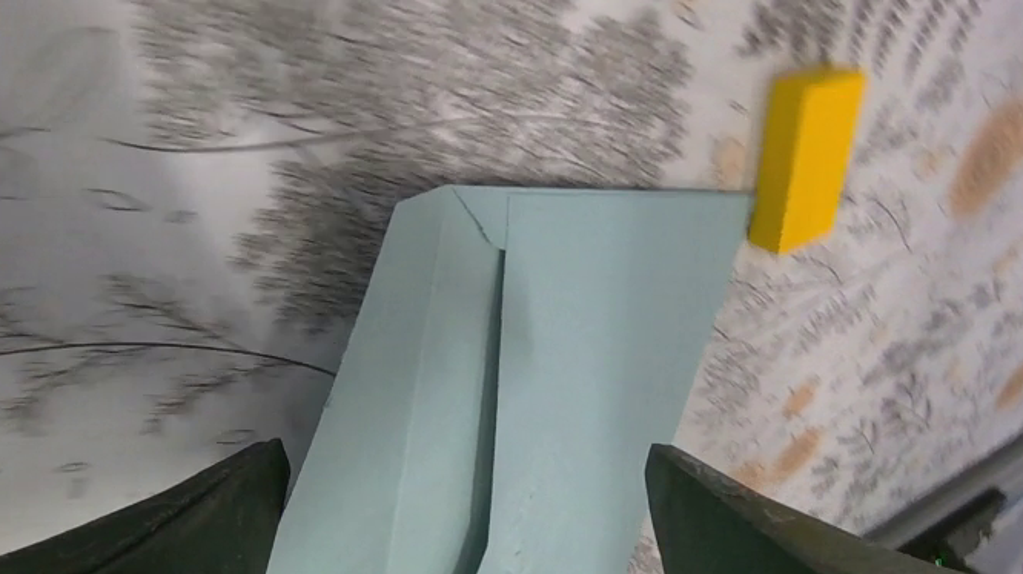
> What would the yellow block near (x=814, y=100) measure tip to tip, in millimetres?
About 52 millimetres.
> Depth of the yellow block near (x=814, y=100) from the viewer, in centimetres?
About 17.8 centimetres.
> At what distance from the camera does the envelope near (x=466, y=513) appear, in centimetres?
About 19.8 centimetres.
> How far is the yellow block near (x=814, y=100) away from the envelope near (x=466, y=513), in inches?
About 6.0 inches.
